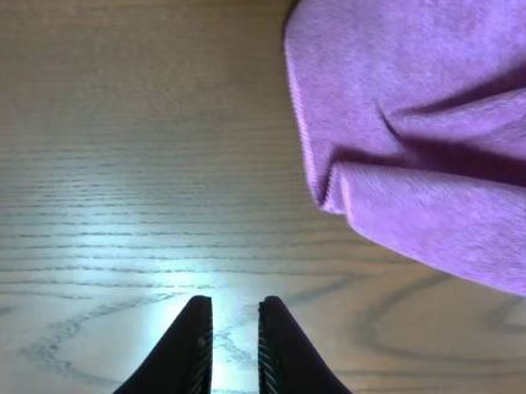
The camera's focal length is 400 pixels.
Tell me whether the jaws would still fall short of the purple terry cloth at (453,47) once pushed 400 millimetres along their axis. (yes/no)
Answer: no
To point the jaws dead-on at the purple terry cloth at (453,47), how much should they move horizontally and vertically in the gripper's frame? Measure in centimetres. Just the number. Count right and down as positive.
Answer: (12.9, -3.8)
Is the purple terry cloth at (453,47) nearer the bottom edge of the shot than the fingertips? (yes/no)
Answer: no
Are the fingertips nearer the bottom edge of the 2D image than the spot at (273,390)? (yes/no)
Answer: no
